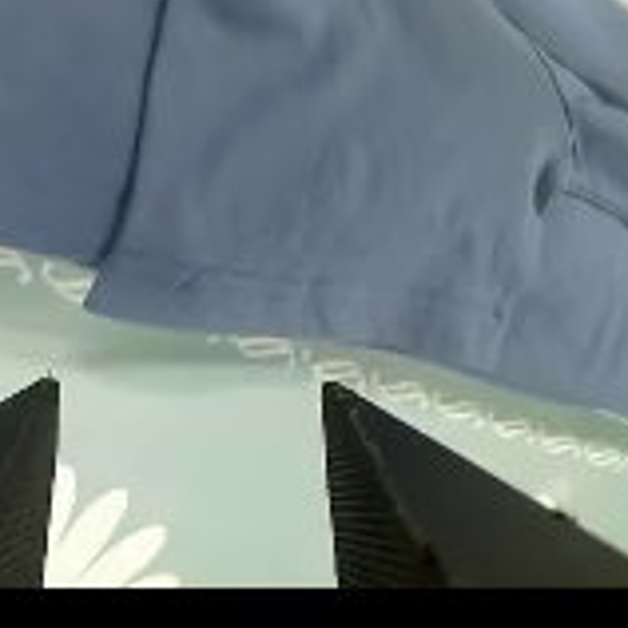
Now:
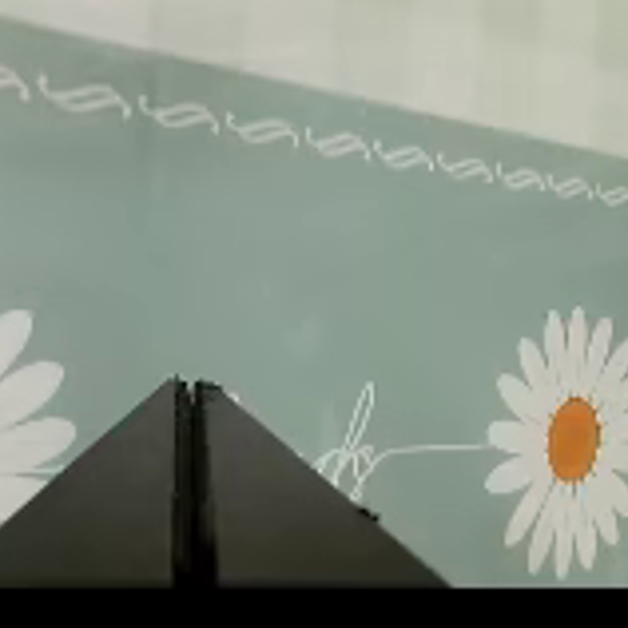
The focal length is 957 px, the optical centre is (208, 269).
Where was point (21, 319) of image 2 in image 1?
[156, 537]
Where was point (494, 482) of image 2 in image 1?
out of view
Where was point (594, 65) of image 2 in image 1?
out of view
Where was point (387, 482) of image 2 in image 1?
out of view
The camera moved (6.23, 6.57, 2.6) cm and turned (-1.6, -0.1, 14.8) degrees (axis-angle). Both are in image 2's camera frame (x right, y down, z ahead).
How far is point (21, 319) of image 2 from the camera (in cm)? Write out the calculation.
Same point in image 1: (156, 537)
Lens distortion: small
Corrected for the turn = (156, 537) rotated by (1.6, 0.1, -14.8) degrees = (224, 513)
Parallax in x = 224 - 21 = 203 px
Pixels from centre = 224 - 208 = 16 px
Depth = (focal length × move right - pixels from centre × move ahead) / parallax = (957 × 6.23 - 16 × 2.6) / 203 = (5962.11 - 41.6) / 203 = 5920.51 / 203 = 29.2 cm
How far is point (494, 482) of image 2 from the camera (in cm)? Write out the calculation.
Same point in image 1: out of view, so can't triangulate
Estimated depth ≈ 41.3 cm
